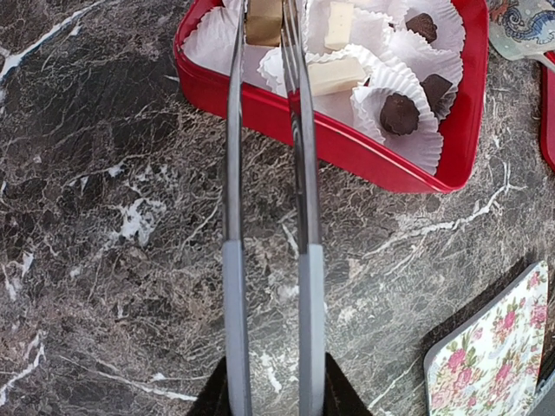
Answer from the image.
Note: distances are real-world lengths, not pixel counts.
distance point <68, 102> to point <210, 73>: 11.4 centimeters
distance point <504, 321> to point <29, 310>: 45.0 centimeters
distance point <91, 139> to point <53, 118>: 3.6 centimeters
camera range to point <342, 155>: 16.9 centimeters
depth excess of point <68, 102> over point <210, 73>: 3.7 centimeters
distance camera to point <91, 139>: 16.4 centimeters
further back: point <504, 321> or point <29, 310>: Point <504, 321>
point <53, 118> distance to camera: 15.7 centimeters
